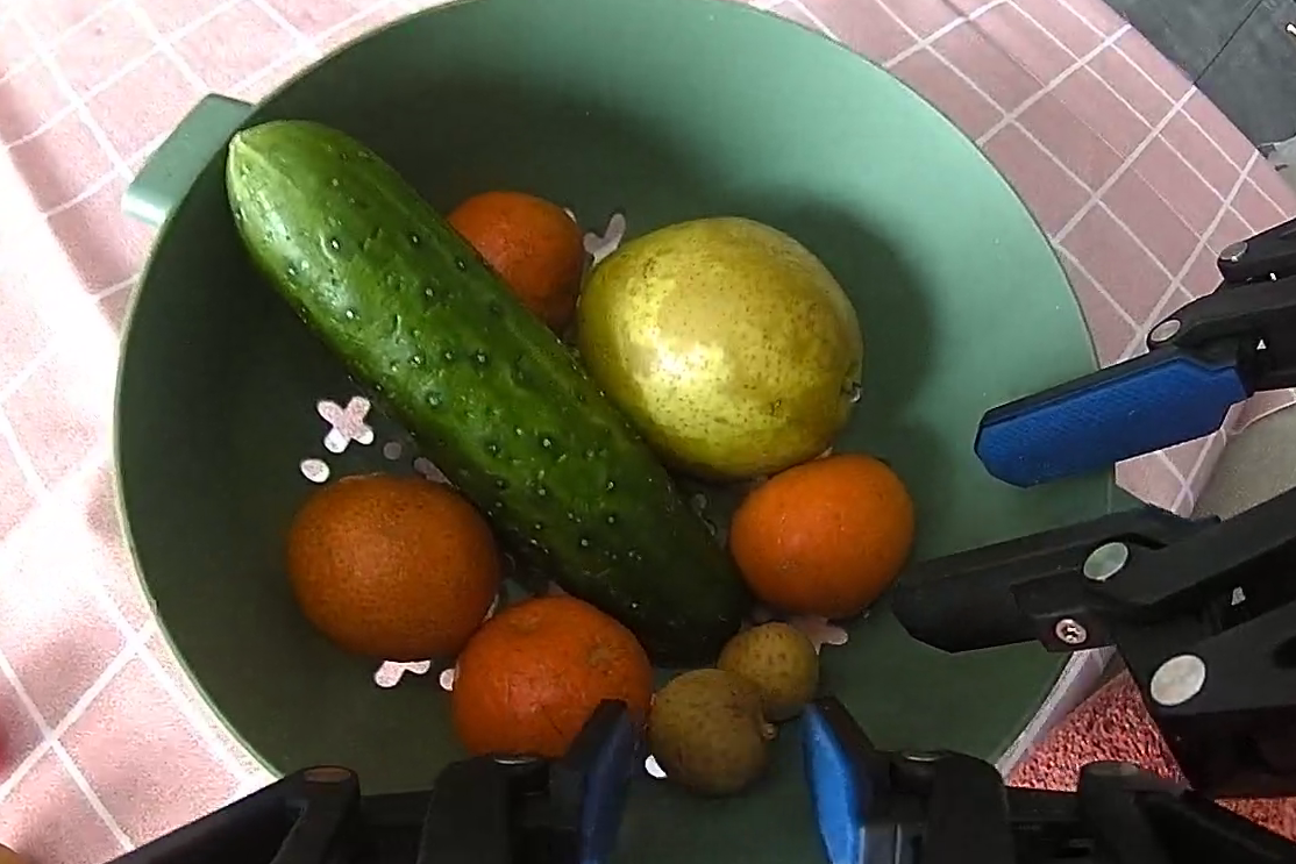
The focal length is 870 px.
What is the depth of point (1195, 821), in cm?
8.2
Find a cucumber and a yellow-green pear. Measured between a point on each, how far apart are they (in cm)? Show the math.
Cucumber: at (469, 383), depth ~ 16.5 cm
Yellow-green pear: at (725, 348), depth ~ 18.1 cm
Gap in the image plane ~ 5.1 cm
Depth gap = 18.1 - 16.5 = 1.6 cm
Total distance = sqrt(gap in the image plane**2 + depth gap**2) = sqrt(5.1**2 + 1.6**2) = 5.3 cm
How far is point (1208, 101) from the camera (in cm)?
36.6
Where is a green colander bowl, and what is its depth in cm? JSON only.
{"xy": [597, 75], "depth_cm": 19.9}
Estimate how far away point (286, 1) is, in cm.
25.5
